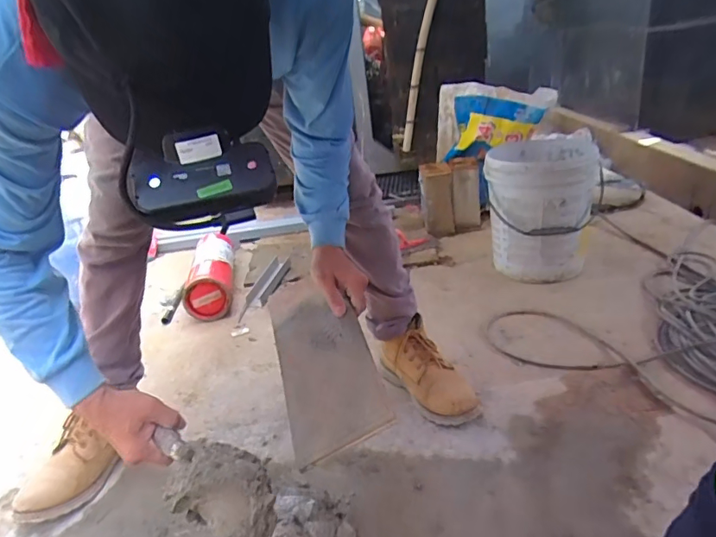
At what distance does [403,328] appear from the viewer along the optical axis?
101.4cm

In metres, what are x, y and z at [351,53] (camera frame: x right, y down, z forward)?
(-0.026, -0.927, 2.169)

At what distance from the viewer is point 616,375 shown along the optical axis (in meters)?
1.016

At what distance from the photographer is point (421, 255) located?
1667 mm

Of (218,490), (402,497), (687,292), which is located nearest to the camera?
(218,490)

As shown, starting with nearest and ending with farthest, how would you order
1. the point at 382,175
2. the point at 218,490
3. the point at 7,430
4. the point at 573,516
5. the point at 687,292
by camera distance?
the point at 218,490
the point at 573,516
the point at 7,430
the point at 687,292
the point at 382,175

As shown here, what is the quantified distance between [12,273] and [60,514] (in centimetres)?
47.5

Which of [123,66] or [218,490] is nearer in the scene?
[123,66]

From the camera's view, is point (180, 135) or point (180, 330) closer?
point (180, 135)

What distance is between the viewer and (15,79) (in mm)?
484

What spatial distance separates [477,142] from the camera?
2.049 metres

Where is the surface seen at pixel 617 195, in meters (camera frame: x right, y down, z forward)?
(0.971, -0.273, 1.875)

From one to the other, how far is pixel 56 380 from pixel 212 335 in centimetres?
76.5

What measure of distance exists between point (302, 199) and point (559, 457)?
1.968 feet

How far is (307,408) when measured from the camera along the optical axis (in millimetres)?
631

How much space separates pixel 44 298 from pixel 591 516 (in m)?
0.803

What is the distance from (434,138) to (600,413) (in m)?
1.676

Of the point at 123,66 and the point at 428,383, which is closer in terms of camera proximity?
the point at 123,66

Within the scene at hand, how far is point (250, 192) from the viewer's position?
1.265 ft

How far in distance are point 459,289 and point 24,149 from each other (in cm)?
114.8

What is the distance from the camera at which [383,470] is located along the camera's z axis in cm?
86.5

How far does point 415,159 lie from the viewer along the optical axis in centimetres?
222.1

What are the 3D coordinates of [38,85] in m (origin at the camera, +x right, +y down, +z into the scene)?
(-0.317, -0.181, 0.498)
